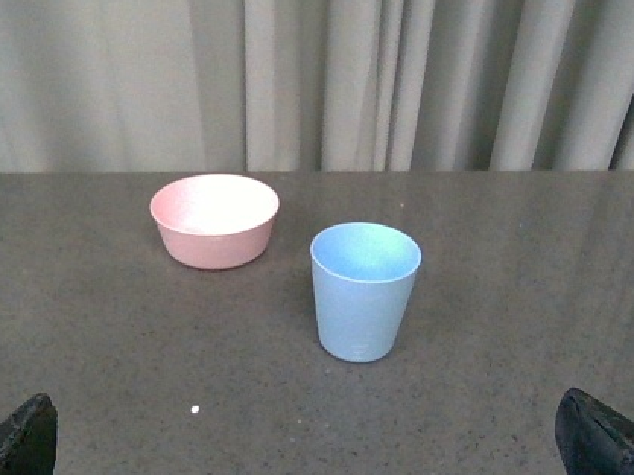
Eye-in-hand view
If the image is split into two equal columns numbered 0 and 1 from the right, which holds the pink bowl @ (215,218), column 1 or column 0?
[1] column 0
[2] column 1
[2]
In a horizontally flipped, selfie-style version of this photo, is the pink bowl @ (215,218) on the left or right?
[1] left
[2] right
[2]
